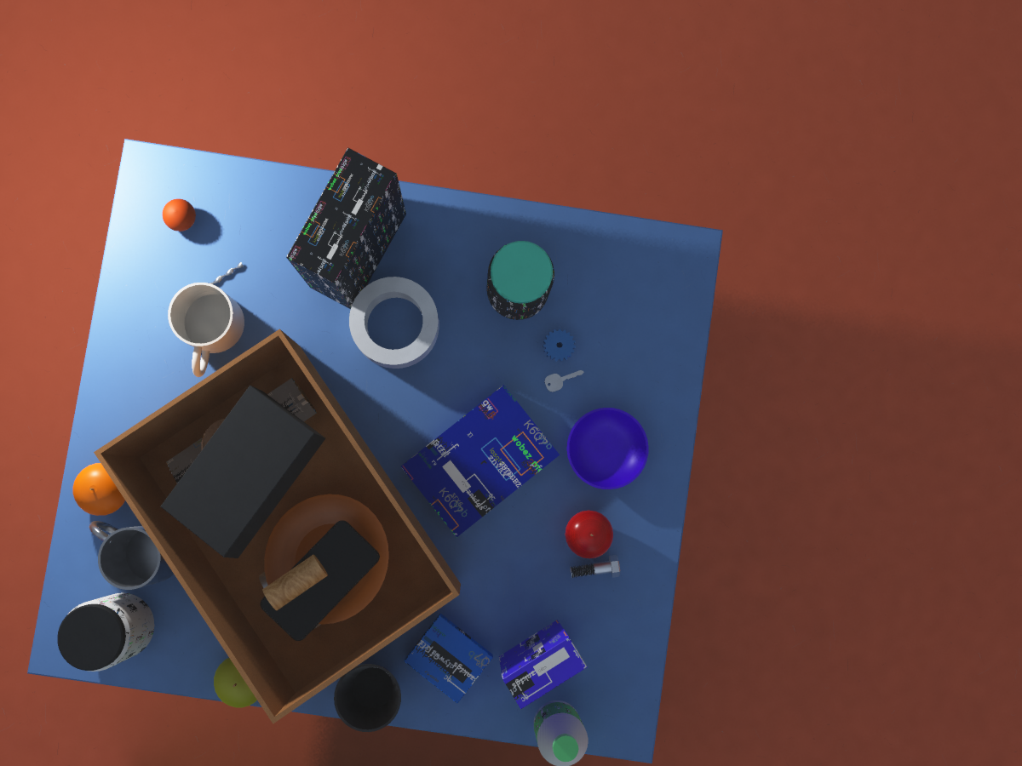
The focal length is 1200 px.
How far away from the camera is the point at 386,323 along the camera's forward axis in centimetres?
160.6

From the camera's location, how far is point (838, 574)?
7.392 ft

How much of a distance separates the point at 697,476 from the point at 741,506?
0.326 feet

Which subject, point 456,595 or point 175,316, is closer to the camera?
point 456,595

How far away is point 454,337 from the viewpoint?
160.7 centimetres

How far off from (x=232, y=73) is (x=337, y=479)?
1064 millimetres

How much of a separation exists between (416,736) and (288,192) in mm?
1083

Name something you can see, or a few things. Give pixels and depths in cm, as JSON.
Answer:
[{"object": "mug", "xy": [129, 557], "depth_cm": 156.4}]

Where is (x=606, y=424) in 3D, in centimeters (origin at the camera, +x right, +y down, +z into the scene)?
(12.7, 5.5, 159.7)

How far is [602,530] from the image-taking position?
1536mm

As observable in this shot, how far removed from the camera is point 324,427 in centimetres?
158.8

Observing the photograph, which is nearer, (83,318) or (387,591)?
(387,591)

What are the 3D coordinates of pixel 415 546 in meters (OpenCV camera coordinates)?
(-0.126, 0.215, 1.578)

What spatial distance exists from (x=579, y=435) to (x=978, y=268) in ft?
3.690

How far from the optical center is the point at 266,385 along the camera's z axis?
62.62 inches

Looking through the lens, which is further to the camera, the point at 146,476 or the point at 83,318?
the point at 83,318

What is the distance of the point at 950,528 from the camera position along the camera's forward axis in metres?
2.268

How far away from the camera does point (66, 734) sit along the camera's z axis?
7.159 ft
